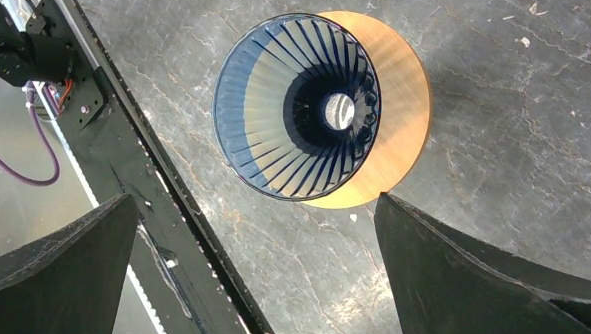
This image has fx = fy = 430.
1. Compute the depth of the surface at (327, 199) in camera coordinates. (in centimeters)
27.1 cm
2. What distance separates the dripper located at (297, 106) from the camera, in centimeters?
27.7 cm
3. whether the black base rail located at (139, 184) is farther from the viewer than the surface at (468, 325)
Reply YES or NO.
YES
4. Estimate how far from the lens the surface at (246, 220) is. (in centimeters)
47.1 cm
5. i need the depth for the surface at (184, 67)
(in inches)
19.3 in
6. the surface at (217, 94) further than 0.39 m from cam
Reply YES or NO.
NO
